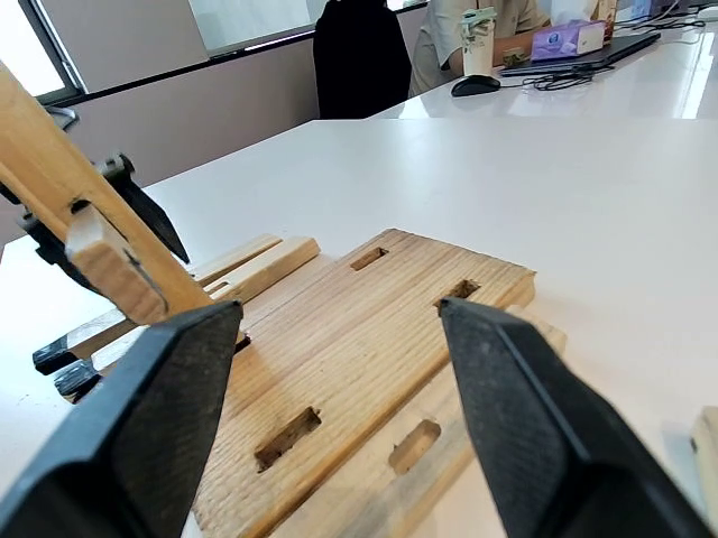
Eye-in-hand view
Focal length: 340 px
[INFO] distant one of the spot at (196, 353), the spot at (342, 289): the spot at (342, 289)
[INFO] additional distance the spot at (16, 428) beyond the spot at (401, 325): 4.2 cm
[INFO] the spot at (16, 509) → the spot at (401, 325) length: 17.4 cm
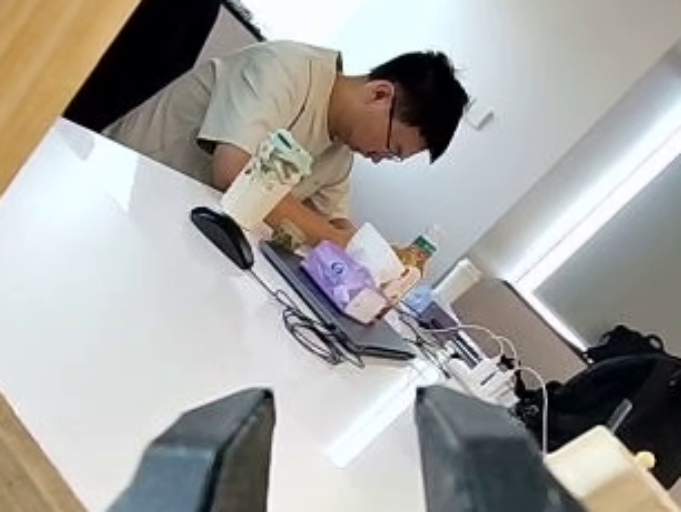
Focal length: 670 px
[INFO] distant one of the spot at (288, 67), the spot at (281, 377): the spot at (288, 67)
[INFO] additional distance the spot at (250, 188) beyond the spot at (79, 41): 88.3 cm
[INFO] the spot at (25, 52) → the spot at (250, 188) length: 89.6 cm
